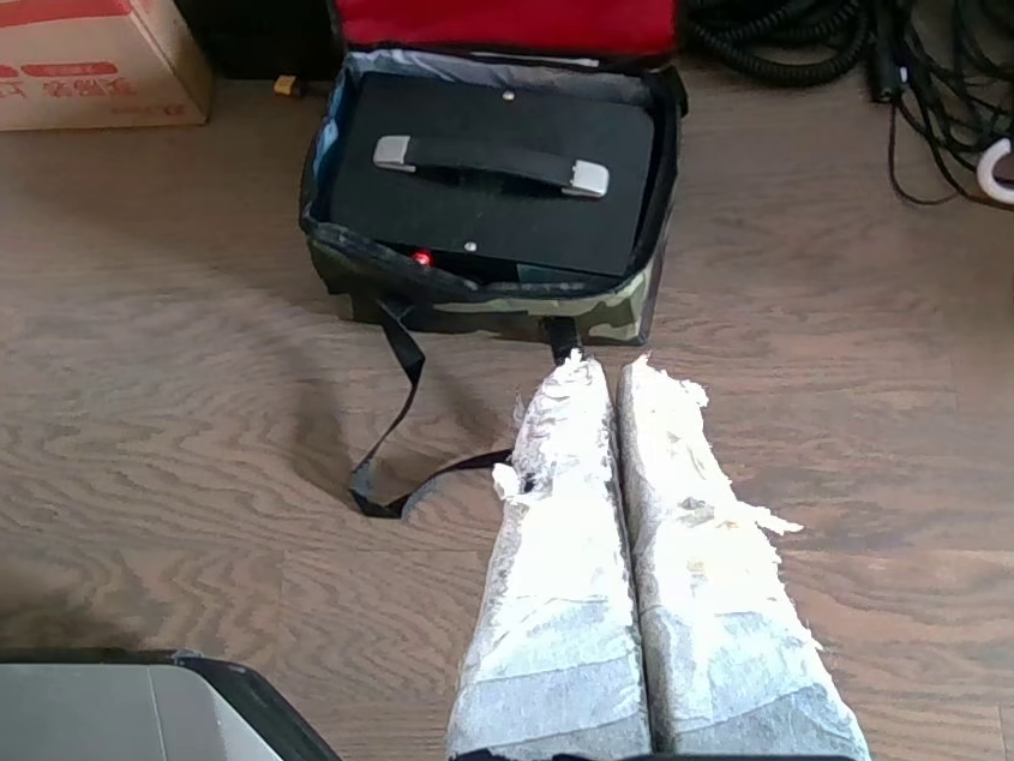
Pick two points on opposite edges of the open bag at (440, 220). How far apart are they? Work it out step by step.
Real size ~ 29.4 cm
Opposite edges: (300, 220), (667, 220)
Size in pixels = 667 - 300 = 367 px
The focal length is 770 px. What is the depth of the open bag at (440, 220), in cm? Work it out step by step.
Depth = focal length * real size / size in pixels = 770 * 29.4 / 367 = 61.7 cm
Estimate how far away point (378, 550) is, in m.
0.70
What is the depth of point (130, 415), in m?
0.75
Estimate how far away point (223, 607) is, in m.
0.69
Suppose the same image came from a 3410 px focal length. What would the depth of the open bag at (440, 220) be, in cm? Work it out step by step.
Depth = focal length * real size / size in pixels = 3410 * 29.4 / 367 = 273.2 cm
